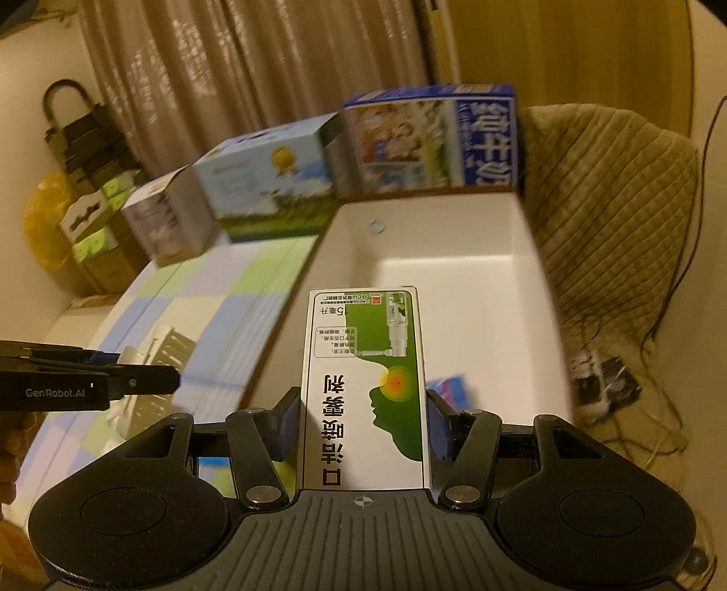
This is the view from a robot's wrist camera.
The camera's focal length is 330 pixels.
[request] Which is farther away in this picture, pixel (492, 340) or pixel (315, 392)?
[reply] pixel (492, 340)
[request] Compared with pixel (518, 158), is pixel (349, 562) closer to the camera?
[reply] Yes.
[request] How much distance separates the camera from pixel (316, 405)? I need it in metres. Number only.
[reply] 0.13
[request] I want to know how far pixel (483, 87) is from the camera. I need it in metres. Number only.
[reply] 0.43
